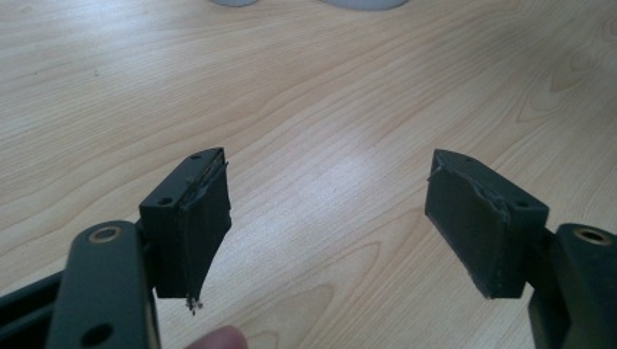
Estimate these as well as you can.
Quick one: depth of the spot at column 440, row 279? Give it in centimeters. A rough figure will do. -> 18 centimetres
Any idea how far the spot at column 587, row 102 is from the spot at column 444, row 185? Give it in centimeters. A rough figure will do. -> 31 centimetres
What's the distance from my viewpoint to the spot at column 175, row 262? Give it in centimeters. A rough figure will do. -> 8 centimetres
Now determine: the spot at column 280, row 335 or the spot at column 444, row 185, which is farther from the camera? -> The spot at column 280, row 335
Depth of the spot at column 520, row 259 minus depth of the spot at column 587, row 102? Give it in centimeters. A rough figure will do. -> -22 centimetres
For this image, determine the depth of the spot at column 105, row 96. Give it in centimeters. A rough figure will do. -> 21 centimetres
